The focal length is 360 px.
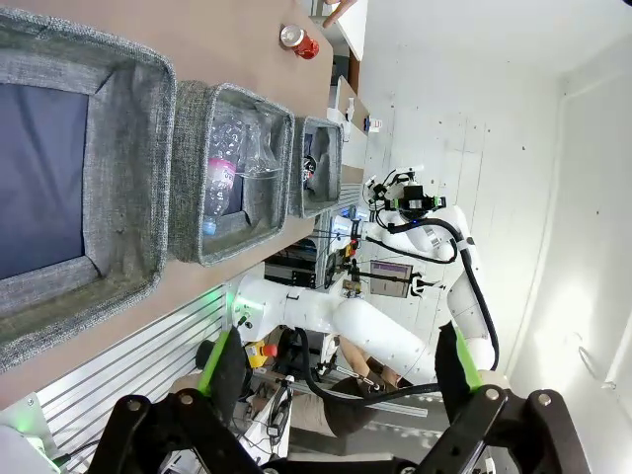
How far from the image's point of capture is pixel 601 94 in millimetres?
2083

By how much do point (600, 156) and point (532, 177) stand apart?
0.975 meters

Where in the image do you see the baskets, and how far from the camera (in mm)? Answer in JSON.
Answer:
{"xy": [189, 178], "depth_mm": 377}

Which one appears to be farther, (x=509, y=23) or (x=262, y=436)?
(x=509, y=23)

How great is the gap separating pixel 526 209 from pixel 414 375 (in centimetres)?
306.6

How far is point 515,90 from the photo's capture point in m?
3.045

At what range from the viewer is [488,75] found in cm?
309.8

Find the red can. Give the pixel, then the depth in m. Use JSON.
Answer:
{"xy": [298, 41], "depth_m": 0.653}

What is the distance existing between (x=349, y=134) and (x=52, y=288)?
7.100ft

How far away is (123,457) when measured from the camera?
71mm

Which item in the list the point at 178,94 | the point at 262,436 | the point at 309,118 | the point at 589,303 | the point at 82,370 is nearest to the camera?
the point at 178,94

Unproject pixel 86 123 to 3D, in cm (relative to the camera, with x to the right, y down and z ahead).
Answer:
(-22.3, -11.4, 28.1)

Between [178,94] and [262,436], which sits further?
[262,436]

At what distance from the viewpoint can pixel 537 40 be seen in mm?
2297

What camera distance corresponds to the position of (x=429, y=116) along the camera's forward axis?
3325 millimetres

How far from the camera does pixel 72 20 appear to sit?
227 mm

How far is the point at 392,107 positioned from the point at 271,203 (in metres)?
3.156

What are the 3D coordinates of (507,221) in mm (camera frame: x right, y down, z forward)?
(1891, -207, 3264)

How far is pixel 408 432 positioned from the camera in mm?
3031
